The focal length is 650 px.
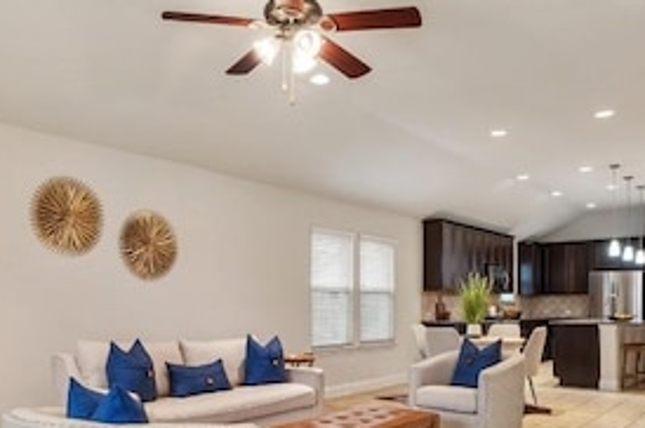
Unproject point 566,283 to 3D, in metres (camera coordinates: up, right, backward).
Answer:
(-1.42, 4.73, -12.75)

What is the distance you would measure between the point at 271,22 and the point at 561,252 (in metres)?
11.0

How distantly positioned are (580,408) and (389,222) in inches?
140

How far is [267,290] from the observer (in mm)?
7158

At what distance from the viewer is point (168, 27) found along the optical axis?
14.0 feet

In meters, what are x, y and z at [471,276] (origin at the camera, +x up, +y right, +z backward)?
(-1.06, 2.38, -10.45)

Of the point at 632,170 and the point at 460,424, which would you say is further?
the point at 632,170

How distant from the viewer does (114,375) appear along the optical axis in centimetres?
443

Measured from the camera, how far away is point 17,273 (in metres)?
4.84

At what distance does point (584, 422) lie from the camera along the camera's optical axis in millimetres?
6107

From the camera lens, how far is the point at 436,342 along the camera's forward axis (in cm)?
851

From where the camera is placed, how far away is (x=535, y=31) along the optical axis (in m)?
4.38

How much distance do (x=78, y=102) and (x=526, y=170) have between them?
19.1 ft

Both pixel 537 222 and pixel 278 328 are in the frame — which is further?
pixel 537 222

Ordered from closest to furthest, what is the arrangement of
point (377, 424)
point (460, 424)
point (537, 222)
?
point (377, 424) < point (460, 424) < point (537, 222)

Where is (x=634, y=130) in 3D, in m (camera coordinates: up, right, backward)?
(0.78, 3.09, -6.74)

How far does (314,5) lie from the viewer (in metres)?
3.10

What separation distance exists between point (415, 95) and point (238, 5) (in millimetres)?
2082

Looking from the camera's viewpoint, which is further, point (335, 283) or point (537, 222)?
point (537, 222)

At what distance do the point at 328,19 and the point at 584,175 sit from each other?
6.85 m

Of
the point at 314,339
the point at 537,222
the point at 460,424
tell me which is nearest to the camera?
the point at 460,424

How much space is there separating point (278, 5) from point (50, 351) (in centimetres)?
343

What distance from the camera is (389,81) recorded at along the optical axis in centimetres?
529
